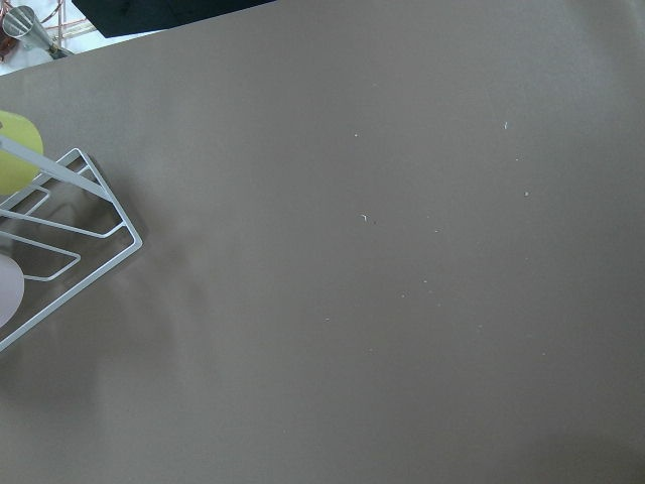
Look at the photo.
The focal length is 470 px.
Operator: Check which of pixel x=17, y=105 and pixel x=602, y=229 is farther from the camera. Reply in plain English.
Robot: Pixel x=17, y=105 is more distant.
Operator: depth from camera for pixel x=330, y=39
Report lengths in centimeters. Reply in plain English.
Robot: Somewhere near 49.8 centimeters.
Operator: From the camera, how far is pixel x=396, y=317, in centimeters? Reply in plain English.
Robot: 43.8 centimeters, roughly.
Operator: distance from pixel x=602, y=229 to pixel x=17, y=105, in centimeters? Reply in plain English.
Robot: Looks like 62.7 centimeters.
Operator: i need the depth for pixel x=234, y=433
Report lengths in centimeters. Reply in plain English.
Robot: I'd say 43.5 centimeters.
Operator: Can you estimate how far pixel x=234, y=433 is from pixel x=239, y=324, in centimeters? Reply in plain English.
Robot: Approximately 10.0 centimeters.
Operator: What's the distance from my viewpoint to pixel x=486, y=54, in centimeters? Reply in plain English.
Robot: That's 47.5 centimeters.
